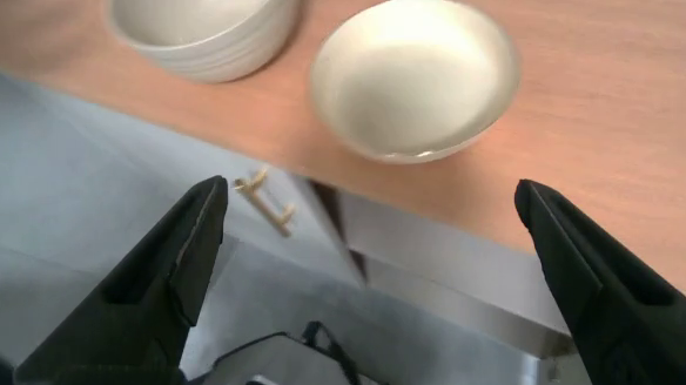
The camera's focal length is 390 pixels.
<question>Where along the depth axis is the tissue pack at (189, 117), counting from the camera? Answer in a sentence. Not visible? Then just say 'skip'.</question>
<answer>skip</answer>
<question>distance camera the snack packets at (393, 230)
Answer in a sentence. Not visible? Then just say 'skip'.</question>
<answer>skip</answer>
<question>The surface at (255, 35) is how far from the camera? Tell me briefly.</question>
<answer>Looks like 27.1 cm.</answer>
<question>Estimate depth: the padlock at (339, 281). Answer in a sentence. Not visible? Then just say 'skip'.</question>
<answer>skip</answer>
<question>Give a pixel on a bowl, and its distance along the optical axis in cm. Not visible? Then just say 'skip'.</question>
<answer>(201, 24), 34.4 cm</answer>
